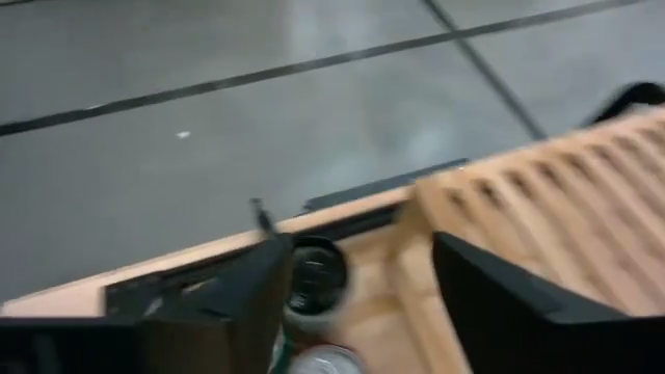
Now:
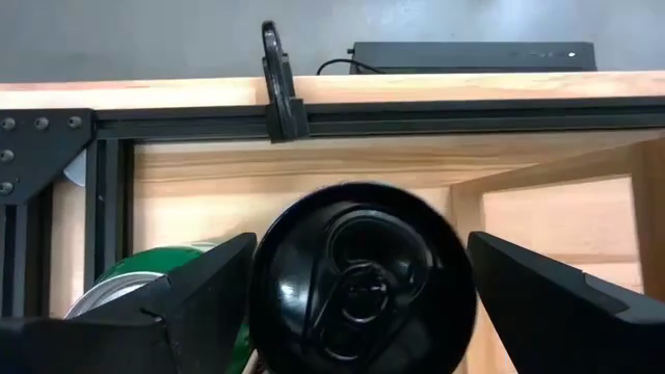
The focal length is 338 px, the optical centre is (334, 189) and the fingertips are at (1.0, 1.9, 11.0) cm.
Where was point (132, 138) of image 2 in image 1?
[185, 282]
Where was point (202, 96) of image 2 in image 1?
[223, 247]
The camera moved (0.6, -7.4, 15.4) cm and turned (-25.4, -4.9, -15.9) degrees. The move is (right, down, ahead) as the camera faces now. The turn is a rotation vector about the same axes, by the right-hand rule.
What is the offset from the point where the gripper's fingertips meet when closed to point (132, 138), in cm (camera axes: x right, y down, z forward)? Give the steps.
Same point in image 1: (185, 282)
Lens distortion: small
Without the rotation = (185, 282) rotated by (25.4, 4.9, 15.9) degrees = (219, 91)
Shift in x = 219 - 132 = 87 px
Pixels from centre = 219 - 334 = -115 px
Depth = (focal length × move right - pixels from centre × move ahead) / shift = (338 × 0.6 - (-115) × 15.4) / 87 = (202.8 - (-1771)) / 87 = 1973.8 / 87 = 22.7 cm
Right of the camera ≈ -13.8 cm
Down from the camera ≈ -3.5 cm
Offset = (right, down, depth) - fingertips = (-13.8, -3.5, 22.7) - (1.0, 1.9, 11.0) = (-14.8, -5.4, 11.7) cm
Between the fingers? no
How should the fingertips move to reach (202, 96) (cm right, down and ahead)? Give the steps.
Same point in image 1: (223, 247)
Lens distortion: small
Without the rotation = (223, 247) rotated by (25.4, 4.9, 15.9) degrees = (260, 67)
Shift in x = 260 - 202 = 58 px
Pixels from centre = 260 - 334 = -74 px
Depth = (focal length × move right - pixels from centre × move ahead) / shift = (338 × 0.6 - (-74) × 15.4) / 58 = (202.8 - (-1139.6)) / 58 = 1342.4 / 58 = 23.1 cm
Right of the camera ≈ -9.1 cm
Down from the camera ≈ -6.5 cm
Offset = (right, down, depth) - fingertips = (-9.1, -6.5, 23.1) - (1.0, 1.9, 11.0) = (-10.1, -8.4, 12.1) cm
Between the fingers? no
